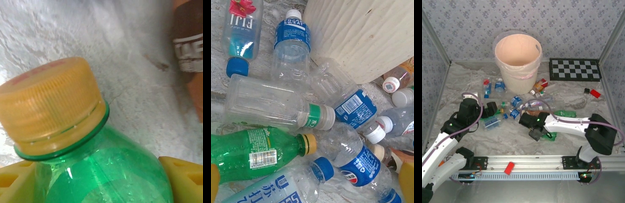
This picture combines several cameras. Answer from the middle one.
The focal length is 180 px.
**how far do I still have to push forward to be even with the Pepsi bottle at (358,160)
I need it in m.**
Approximately 0.126 m.

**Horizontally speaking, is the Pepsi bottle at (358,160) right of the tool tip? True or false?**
True.

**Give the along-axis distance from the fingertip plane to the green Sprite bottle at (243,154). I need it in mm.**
Still 88 mm.

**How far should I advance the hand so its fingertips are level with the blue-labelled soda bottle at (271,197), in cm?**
6.3 cm forward.

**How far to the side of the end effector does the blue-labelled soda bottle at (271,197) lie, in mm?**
Approximately 39 mm left.

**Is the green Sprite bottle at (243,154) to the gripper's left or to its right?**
Easy: left.

